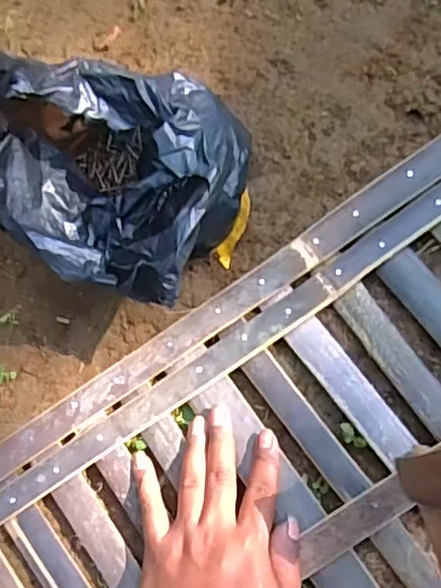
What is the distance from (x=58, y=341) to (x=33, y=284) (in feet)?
0.18

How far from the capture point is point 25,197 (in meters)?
0.44

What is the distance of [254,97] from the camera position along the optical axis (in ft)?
1.76

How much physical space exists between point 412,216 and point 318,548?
0.25 metres

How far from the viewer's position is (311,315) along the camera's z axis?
0.47 m

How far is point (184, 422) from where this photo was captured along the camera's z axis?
46.4 cm

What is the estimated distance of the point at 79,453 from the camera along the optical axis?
44.3cm

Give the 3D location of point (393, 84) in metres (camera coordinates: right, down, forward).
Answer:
(0.134, -0.160, 0.535)

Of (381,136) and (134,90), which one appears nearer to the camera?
(134,90)

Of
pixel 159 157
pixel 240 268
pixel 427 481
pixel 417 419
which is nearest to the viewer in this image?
pixel 427 481

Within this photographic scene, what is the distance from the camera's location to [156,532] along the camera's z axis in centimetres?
41.0

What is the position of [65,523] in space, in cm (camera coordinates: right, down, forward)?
(-11.8, 17.6, 44.1)

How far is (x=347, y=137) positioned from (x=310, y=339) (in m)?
0.17

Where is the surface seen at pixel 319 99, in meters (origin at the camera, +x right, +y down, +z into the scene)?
(0.076, -0.151, 0.534)

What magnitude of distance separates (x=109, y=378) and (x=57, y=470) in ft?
0.26

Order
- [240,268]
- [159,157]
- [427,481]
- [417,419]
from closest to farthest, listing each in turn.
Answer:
1. [427,481]
2. [159,157]
3. [417,419]
4. [240,268]

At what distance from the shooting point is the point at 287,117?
0.53 metres

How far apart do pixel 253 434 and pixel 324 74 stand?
0.971 ft

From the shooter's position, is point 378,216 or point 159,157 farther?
point 378,216

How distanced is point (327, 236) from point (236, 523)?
0.22m

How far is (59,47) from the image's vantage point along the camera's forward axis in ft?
1.82

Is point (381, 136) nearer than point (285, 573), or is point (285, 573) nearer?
point (285, 573)

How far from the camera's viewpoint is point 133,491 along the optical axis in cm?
43.7
